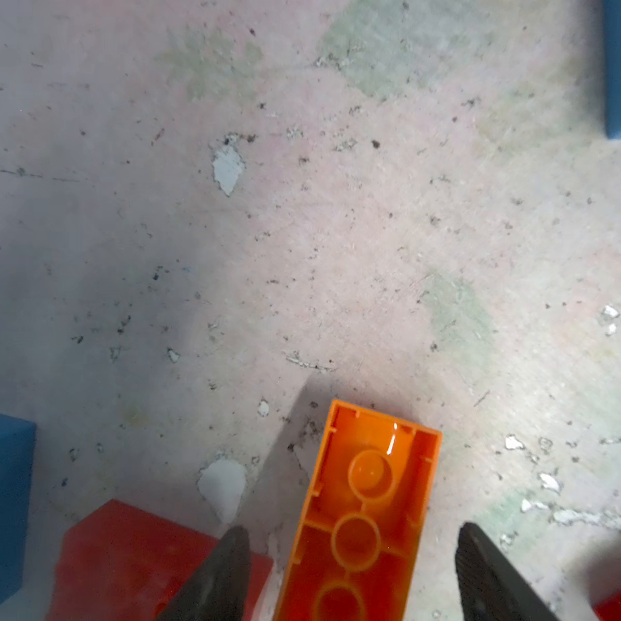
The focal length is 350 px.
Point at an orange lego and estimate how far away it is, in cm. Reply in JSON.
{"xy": [349, 574], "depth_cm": 9.0}
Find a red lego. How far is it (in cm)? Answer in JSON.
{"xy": [131, 557], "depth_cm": 10.5}
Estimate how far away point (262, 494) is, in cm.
11.7
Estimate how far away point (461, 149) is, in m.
0.103
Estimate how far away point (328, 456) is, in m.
0.096
